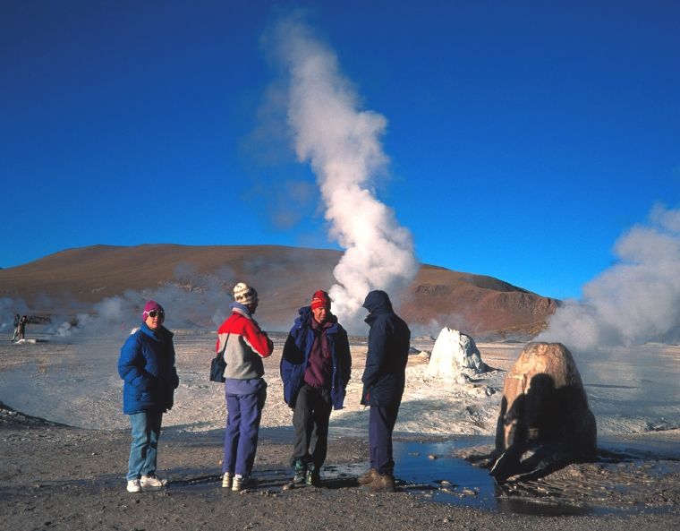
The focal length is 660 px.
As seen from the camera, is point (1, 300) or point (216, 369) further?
point (1, 300)

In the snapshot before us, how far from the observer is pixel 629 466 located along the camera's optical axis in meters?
6.86

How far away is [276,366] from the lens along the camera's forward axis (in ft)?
77.9

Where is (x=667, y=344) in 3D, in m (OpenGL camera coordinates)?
(26.70, -6.43, -54.25)

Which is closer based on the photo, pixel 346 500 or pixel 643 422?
pixel 346 500

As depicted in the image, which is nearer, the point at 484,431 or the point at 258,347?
the point at 258,347

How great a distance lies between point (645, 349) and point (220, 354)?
1842 inches

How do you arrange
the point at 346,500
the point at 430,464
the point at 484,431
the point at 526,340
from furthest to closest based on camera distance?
the point at 526,340
the point at 484,431
the point at 430,464
the point at 346,500

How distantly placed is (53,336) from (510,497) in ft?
150

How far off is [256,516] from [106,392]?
37.0ft

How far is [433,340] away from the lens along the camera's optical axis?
5431 centimetres

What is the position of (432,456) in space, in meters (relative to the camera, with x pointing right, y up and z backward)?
(1.09, -2.24, -7.81)

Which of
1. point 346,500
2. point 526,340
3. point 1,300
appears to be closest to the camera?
point 346,500

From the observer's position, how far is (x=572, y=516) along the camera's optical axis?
5.33m

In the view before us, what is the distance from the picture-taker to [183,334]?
50.4 meters

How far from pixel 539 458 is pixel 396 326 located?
2.15 meters

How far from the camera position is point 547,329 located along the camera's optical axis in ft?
189

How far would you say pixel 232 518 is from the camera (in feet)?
16.5

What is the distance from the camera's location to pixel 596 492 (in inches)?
238

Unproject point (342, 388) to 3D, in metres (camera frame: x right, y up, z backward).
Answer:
(0.02, -1.12, -6.05)

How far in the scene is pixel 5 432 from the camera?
9.27 meters

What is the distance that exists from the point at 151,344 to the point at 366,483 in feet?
7.73

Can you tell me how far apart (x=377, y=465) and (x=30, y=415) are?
8.05 metres
